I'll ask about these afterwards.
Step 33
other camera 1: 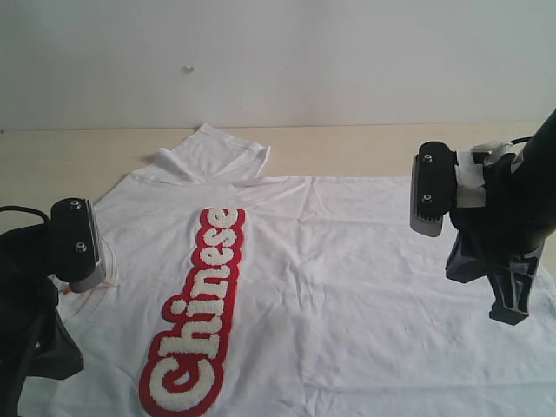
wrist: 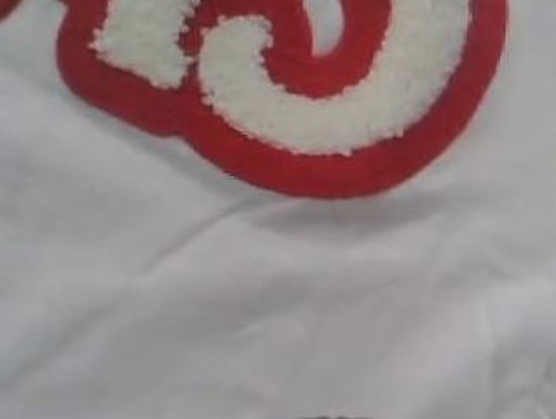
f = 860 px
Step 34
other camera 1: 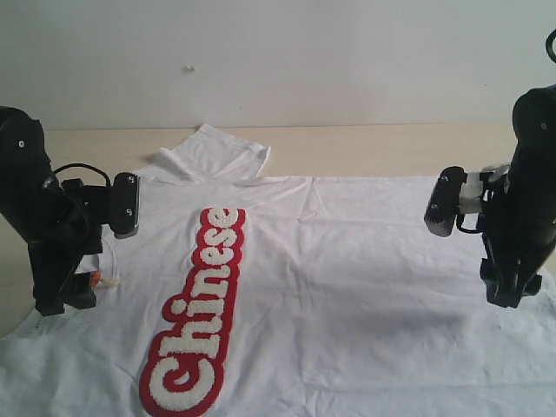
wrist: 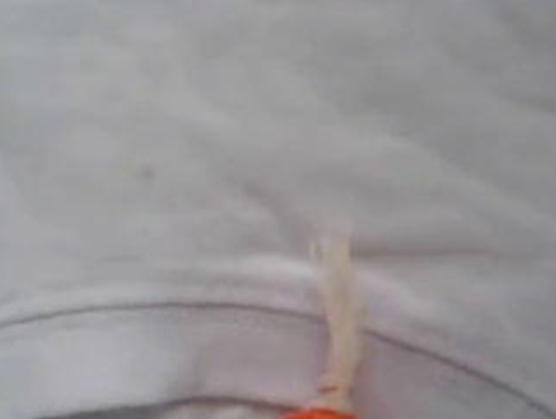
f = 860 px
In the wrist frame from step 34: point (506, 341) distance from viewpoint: 14 cm
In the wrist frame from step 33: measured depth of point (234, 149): 21 cm
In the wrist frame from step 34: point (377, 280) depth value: 14 cm
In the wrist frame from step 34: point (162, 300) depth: 15 cm
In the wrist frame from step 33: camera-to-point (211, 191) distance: 21 cm
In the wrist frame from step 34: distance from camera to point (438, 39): 13 cm
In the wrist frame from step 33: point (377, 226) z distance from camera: 21 cm
